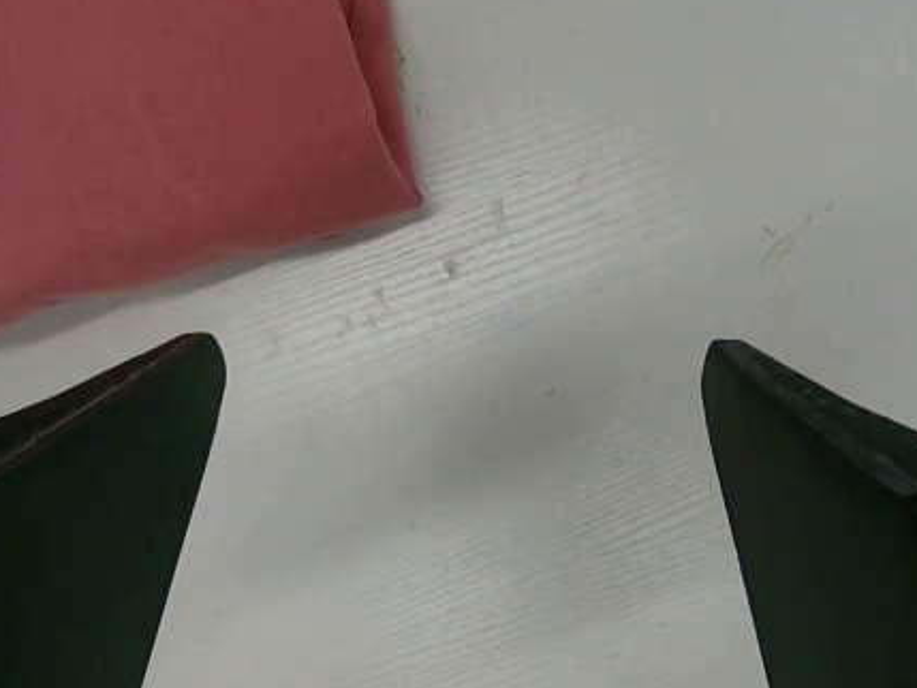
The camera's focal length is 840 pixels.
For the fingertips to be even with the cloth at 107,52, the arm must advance 15 centimetres.
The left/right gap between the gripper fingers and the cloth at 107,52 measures 12 centimetres to the left.
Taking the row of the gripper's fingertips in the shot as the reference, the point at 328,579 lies below it.
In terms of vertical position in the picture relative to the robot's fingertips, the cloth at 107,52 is further up.
